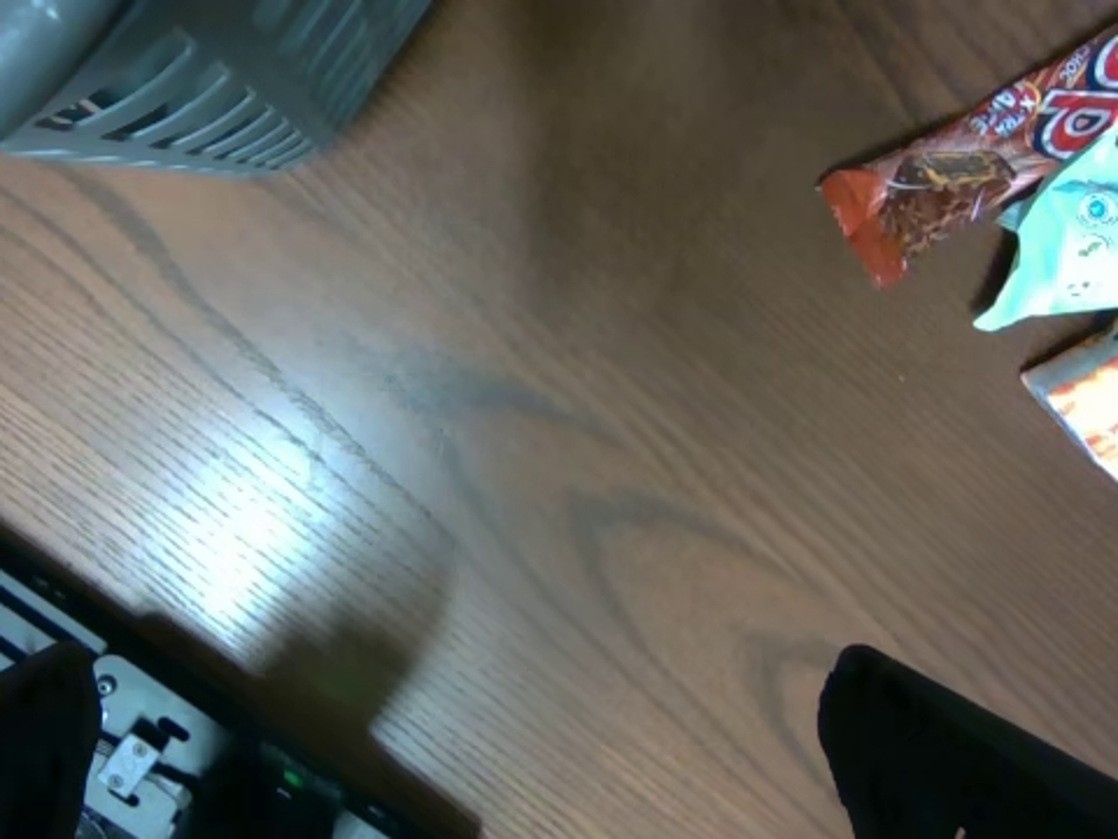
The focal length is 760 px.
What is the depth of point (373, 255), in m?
0.324
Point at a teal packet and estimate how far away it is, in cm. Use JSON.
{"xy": [1107, 257], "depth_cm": 28.3}
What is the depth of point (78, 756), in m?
0.092
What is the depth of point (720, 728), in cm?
35.9
